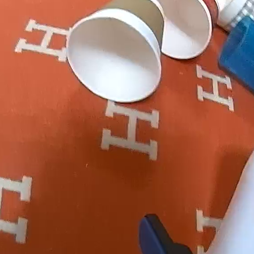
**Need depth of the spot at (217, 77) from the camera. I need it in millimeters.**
291mm

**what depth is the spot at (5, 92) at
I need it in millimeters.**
200mm

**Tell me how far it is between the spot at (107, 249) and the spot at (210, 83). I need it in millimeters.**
198mm

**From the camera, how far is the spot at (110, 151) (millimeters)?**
209mm

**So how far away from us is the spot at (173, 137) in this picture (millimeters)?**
234mm

